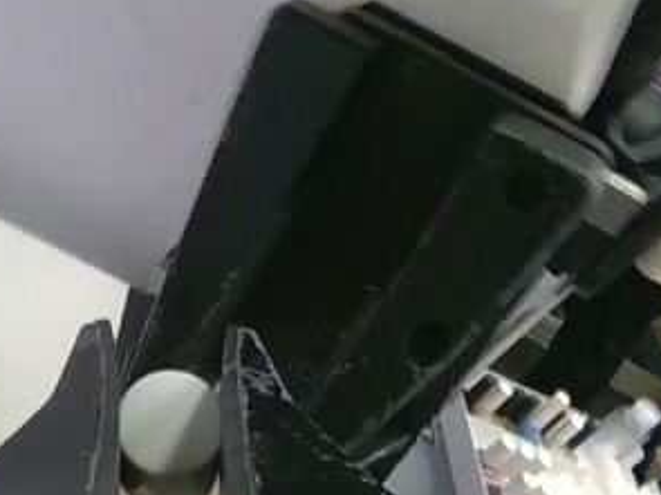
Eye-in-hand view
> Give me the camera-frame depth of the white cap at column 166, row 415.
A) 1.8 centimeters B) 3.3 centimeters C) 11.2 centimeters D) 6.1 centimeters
C
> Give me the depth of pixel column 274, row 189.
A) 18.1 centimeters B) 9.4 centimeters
A
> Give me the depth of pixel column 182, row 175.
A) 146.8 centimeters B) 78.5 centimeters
B
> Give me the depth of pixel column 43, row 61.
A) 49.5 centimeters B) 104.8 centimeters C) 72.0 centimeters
C
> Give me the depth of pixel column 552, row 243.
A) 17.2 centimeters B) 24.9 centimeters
A
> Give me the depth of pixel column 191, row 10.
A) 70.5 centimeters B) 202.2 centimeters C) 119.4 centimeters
A
